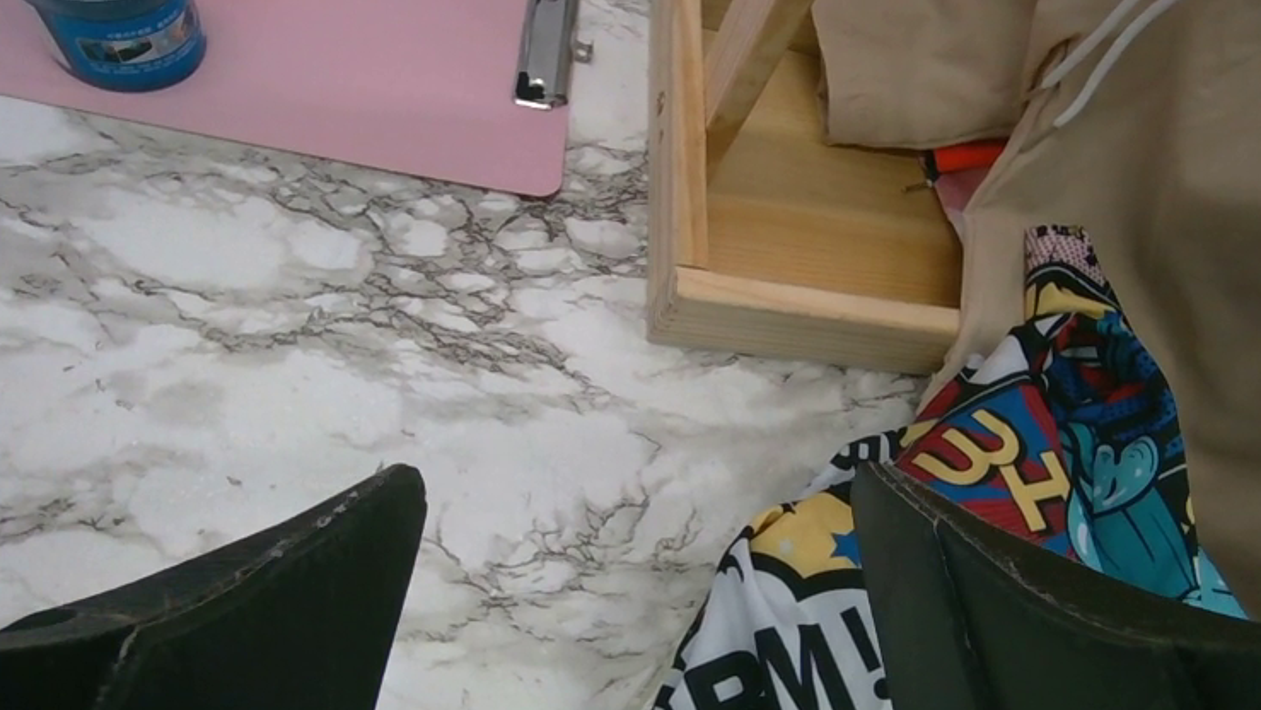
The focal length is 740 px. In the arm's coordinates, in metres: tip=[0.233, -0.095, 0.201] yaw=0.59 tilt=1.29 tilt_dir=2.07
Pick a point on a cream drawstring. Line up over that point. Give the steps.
Cream drawstring: pixel (1109, 24)
Going straight down, the gripper lands at: (530, 602)
Gap right in the picture ≈ 0.228 m
Gap up in the picture ≈ 0.243 m
Picture right, in the arm's axes = (cos(yaw), sin(yaw)) = (cos(0.59), sin(0.59)) = (0.831, 0.556)
Picture up, in the arm's axes = (-sin(yaw), cos(yaw)) = (-0.556, 0.831)
Move = gap right × picture right + gap up × picture up = 0.228 × (0.831, 0.556) + 0.243 × (-0.556, 0.831) = (0.054, 0.329) m
New position = tip + move = (0.233, -0.095) + (0.054, 0.329) = (0.287, 0.234) m
Length of the move = √(0.054² + 0.329²) = 0.333 m
Lined up before the move (within 0.02 m)? 0.333 ≥ 0.02, so no
